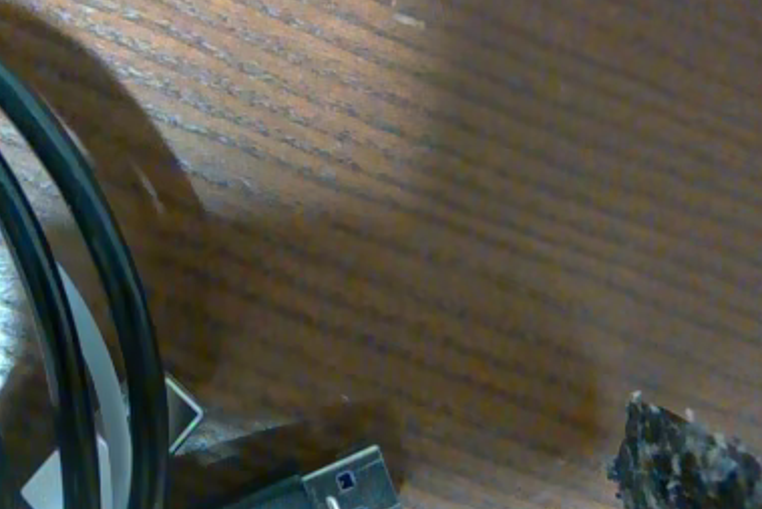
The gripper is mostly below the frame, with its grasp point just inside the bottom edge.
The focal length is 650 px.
From the lens, the USB plug at [334, 491] is about 9cm away.
